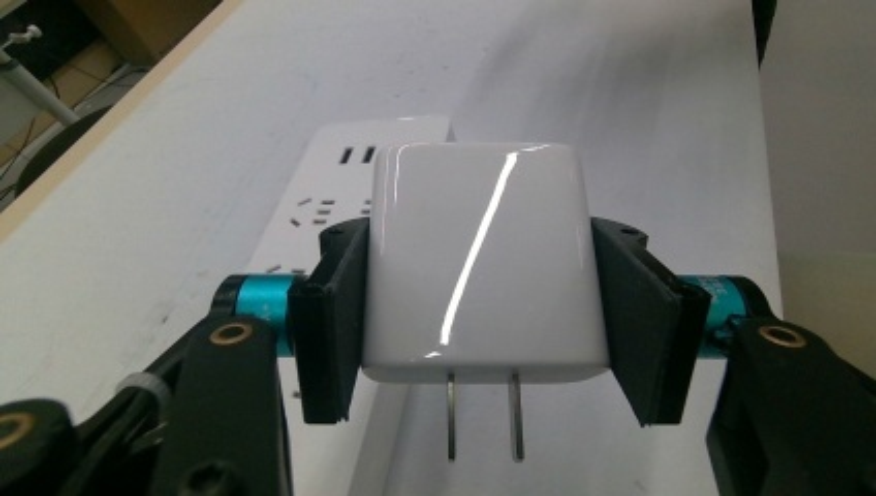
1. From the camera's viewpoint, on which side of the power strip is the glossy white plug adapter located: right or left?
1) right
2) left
1
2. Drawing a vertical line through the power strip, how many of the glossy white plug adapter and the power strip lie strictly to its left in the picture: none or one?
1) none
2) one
1
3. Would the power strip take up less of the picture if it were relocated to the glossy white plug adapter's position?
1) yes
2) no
2
